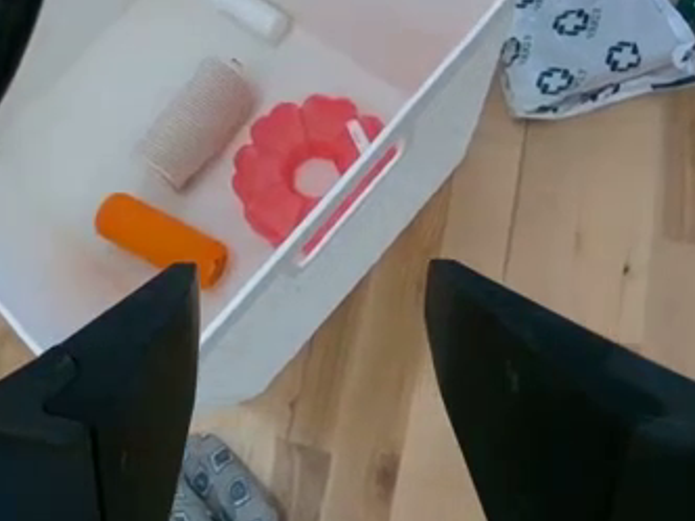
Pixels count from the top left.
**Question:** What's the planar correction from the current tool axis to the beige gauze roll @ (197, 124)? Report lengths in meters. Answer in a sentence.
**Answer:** Aligning the claw with the beige gauze roll @ (197, 124) in the gripper's frame takes 0.058m to the left and 0.091m down.

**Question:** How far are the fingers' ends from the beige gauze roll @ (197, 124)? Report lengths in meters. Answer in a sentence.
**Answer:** From the end effector fingertips to the beige gauze roll @ (197, 124) it is 0.432m.

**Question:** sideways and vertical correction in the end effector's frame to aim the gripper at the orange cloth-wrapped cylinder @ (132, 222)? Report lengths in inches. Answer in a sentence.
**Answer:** In the gripper frame, pointing the fingers straight at the orange cloth-wrapped cylinder @ (132, 222) calls for a shift of 4.2in to the left and 6.2in down.

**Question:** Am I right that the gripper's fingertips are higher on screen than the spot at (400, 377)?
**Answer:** Yes.

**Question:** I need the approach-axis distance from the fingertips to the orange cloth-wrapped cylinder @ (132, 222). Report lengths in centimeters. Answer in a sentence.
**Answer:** Along where the gripper points, the separation between its tips and the orange cloth-wrapped cylinder @ (132, 222) is 37.8cm.

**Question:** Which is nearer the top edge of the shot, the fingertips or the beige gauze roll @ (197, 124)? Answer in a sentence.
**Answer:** The beige gauze roll @ (197, 124) is closer to the top edge than the fingertips.

